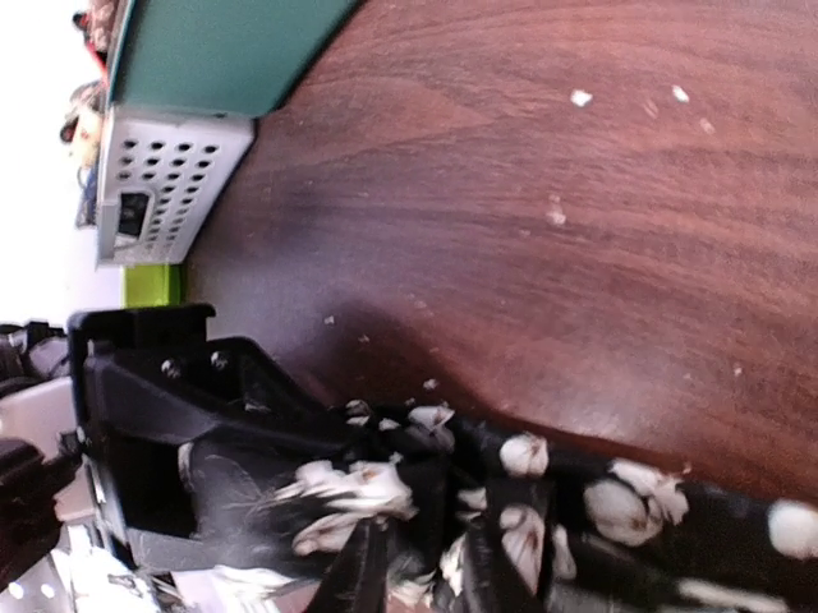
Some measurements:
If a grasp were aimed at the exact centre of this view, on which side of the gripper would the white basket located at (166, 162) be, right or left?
left

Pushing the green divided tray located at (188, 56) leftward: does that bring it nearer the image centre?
no

